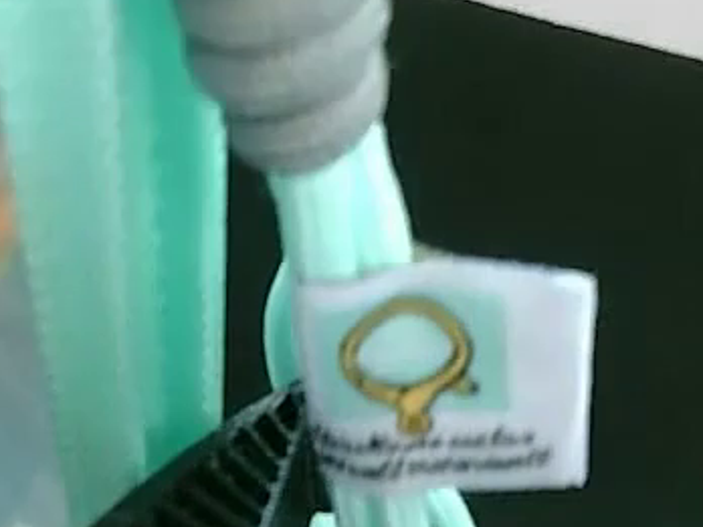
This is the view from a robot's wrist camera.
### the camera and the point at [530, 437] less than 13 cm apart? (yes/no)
yes

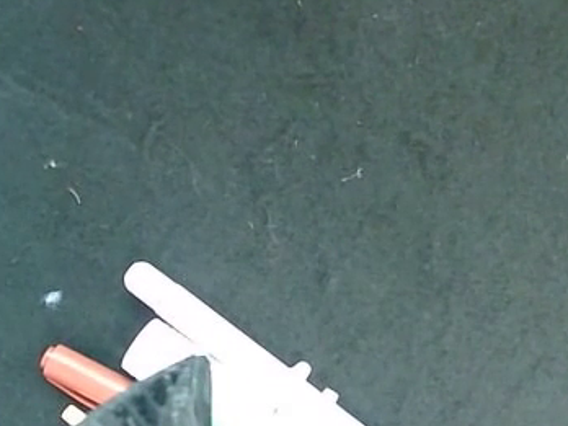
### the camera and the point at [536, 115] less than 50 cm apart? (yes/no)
yes

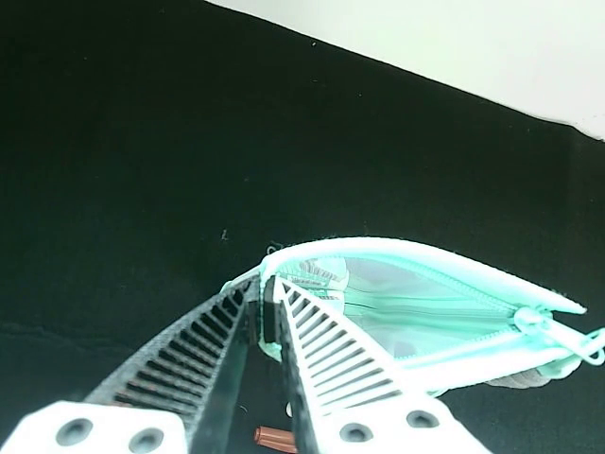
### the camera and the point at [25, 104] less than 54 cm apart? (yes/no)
yes

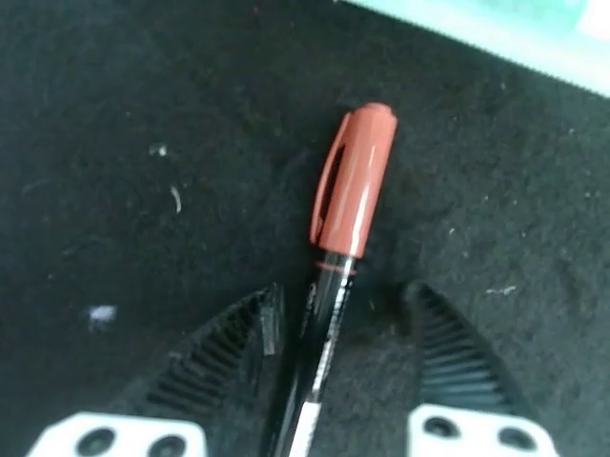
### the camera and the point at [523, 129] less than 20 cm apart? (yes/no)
yes

